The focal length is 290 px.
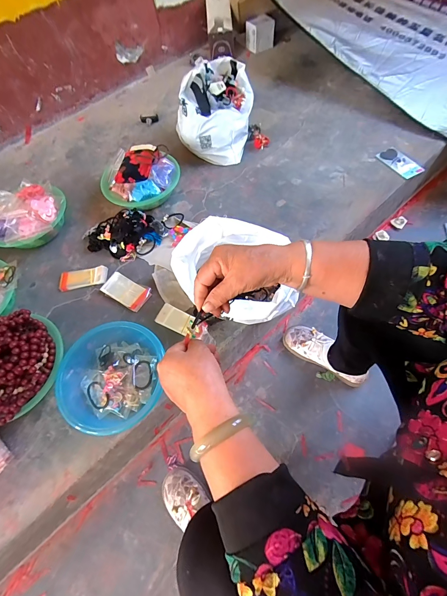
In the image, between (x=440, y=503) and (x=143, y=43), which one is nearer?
(x=440, y=503)

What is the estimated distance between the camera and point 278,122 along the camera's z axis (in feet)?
3.52

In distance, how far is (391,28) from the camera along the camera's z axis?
1137 millimetres

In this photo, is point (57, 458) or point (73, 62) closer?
point (57, 458)

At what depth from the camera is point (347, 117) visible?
106.9cm

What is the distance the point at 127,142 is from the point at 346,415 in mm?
1196

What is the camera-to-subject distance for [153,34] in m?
1.28

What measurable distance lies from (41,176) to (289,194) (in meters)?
0.90

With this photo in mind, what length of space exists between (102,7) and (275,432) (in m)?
1.65

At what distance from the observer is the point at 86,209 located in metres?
0.93

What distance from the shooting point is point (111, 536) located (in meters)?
0.68

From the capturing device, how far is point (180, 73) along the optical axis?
1376mm

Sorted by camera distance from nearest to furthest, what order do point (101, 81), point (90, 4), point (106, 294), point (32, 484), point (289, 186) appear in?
point (32, 484), point (106, 294), point (289, 186), point (90, 4), point (101, 81)

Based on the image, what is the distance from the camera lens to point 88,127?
118.9cm

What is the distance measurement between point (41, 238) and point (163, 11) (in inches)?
48.12

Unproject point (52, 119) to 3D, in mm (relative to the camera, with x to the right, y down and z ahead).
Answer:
(-713, -746, 1190)

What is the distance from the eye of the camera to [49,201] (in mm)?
819

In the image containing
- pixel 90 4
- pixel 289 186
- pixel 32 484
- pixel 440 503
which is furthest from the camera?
pixel 90 4

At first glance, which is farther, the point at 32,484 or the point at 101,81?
the point at 101,81

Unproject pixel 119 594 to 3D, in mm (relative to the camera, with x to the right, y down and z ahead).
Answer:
(-227, 646, 621)

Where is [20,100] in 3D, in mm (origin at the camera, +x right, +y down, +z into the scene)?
(-778, -758, 1093)

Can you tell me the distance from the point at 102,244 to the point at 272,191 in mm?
543

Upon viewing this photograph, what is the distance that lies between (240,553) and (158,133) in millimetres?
1266
